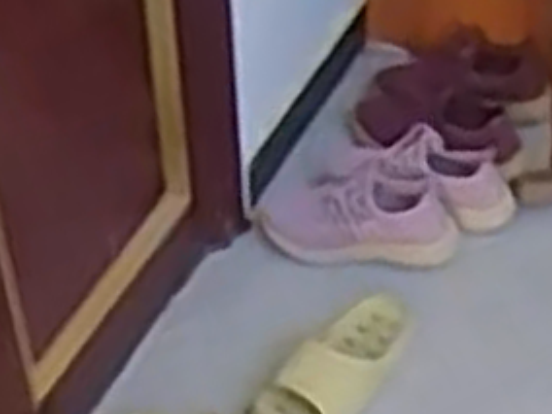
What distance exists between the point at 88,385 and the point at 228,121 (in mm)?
378

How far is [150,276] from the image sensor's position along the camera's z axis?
1.757 meters

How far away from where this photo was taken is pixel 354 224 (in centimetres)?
187.8

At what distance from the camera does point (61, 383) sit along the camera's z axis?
5.525ft

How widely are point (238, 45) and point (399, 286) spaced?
1.171 feet

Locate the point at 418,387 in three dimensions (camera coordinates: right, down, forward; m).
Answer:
(0.164, 0.207, 1.690)

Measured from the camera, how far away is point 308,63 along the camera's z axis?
208.3 centimetres

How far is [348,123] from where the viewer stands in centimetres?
206.7

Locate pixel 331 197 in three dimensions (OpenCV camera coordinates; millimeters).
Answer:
(71, -12, 1902)

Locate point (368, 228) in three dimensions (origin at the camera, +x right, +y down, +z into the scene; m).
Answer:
(0.117, 0.027, 1.871)

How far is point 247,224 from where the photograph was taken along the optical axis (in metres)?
1.900

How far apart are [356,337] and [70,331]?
33.4 centimetres

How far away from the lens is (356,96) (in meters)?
2.096

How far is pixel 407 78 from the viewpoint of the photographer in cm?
206.9

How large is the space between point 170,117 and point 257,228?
0.644 feet

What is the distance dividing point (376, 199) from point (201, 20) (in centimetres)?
31.7

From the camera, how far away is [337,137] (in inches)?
80.41

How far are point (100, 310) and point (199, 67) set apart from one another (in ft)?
1.112
